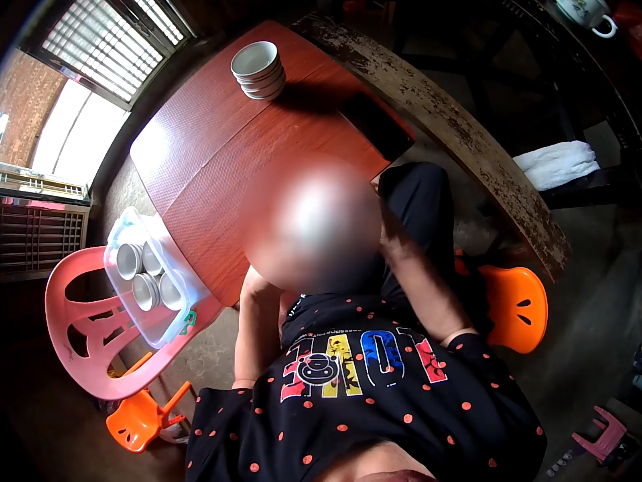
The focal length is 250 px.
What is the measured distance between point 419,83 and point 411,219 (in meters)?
0.372

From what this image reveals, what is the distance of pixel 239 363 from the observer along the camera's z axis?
363 mm

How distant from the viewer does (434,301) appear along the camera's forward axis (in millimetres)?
324

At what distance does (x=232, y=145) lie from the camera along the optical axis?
0.521 meters

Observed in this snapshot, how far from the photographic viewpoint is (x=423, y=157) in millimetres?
1012

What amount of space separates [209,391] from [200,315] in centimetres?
39.6

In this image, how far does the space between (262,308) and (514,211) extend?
2.029ft

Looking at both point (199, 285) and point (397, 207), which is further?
point (199, 285)

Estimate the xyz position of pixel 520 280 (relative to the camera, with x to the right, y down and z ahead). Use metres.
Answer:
(0.587, 0.121, 0.549)

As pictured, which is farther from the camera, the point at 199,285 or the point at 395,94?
the point at 199,285

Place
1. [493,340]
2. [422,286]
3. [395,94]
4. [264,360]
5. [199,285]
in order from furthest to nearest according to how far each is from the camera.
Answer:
1. [493,340]
2. [199,285]
3. [395,94]
4. [264,360]
5. [422,286]

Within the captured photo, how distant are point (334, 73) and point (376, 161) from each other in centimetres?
24.5

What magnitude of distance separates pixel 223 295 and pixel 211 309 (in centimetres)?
18.3

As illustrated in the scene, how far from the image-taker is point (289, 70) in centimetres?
51.0

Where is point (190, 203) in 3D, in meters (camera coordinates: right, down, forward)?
(-0.321, -0.091, 0.537)

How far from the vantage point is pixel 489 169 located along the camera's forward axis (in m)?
0.489

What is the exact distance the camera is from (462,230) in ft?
3.286

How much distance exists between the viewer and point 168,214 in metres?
0.542

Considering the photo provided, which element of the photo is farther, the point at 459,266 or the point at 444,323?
the point at 459,266

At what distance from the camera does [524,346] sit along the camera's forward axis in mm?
528

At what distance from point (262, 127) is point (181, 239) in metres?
0.330

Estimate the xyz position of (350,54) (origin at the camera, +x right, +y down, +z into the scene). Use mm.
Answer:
(65, -493, 512)

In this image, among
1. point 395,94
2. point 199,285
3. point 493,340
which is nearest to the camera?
point 395,94
